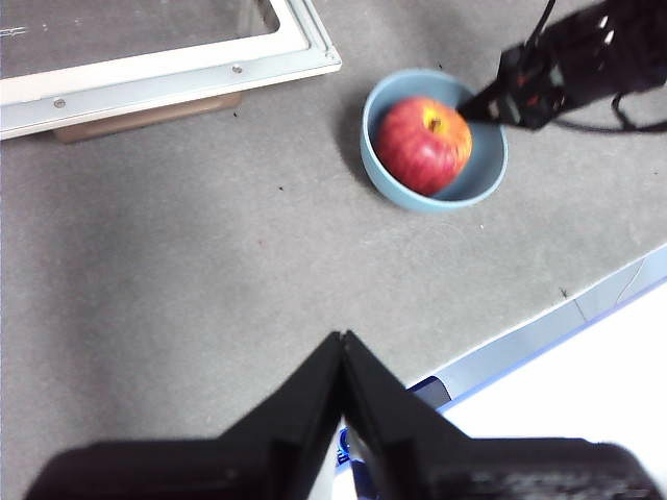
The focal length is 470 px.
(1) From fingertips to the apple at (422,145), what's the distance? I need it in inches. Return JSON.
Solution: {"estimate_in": 10.5}
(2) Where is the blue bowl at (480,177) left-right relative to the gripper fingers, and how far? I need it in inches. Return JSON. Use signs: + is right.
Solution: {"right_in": 4.5}
